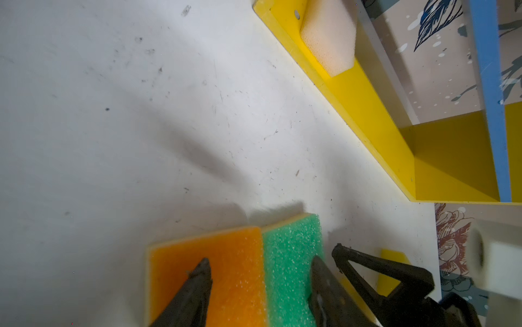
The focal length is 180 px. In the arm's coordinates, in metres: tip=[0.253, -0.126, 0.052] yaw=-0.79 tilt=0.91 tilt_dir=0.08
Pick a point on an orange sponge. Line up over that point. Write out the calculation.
Orange sponge: pixel (231, 269)
Spot straight below the gripper: (231, 254)
Offset right in the image ≈ 0.001 m
Offset up in the image ≈ -0.008 m
Image right, in the arm's axes = (cos(yaw), sin(yaw)) = (cos(-0.79), sin(-0.79)) = (0.704, -0.710)
Image up, in the arm's axes = (-sin(yaw), cos(yaw)) = (0.710, 0.704)
Move = offset right · image right + offset up · image up = 0.001 · (0.704, -0.710) + (-0.008) · (0.710, 0.704) = (-0.005, -0.006) m
Target = tip + move = (0.253, -0.126) + (-0.005, -0.006) = (0.248, -0.132) m
Length of the move = √((-0.005)² + (-0.006)²) = 0.008 m
Lined up already (within 0.02 m)? 0.008 < 0.02, so yes
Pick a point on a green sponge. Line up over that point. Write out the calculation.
Green sponge: pixel (291, 255)
Spot straight below the gripper: (231, 254)
Offset right in the image ≈ 0.057 m
Offset up in the image ≈ -0.011 m
Image right, in the arm's axes = (cos(yaw), sin(yaw)) = (cos(-0.79), sin(-0.79)) = (0.704, -0.710)
Image up, in the arm's axes = (-sin(yaw), cos(yaw)) = (0.710, 0.704)
Move = offset right · image right + offset up · image up = 0.057 · (0.704, -0.710) + (-0.011) · (0.710, 0.704) = (0.032, -0.048) m
Target = tip + move = (0.253, -0.126) + (0.032, -0.048) = (0.285, -0.174) m
Length of the move = √(0.032² + (-0.048)²) = 0.058 m
Lined up already (within 0.02 m)? 0.058 ≥ 0.02, so no
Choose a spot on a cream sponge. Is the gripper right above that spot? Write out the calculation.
Cream sponge: pixel (328, 37)
Spot straight below the gripper: (231, 254)
Offset right in the image ≈ 0.110 m
Offset up in the image ≈ 0.196 m
Image right, in the arm's axes = (cos(yaw), sin(yaw)) = (cos(-0.79), sin(-0.79)) = (0.704, -0.710)
Image up, in the arm's axes = (-sin(yaw), cos(yaw)) = (0.710, 0.704)
Move = offset right · image right + offset up · image up = 0.110 · (0.704, -0.710) + 0.196 · (0.710, 0.704) = (0.217, 0.060) m
Target = tip + move = (0.253, -0.126) + (0.217, 0.060) = (0.470, -0.066) m
Length of the move = √(0.217² + 0.060²) = 0.225 m
Lined up (within 0.02 m)? 0.225 ≥ 0.02, so no
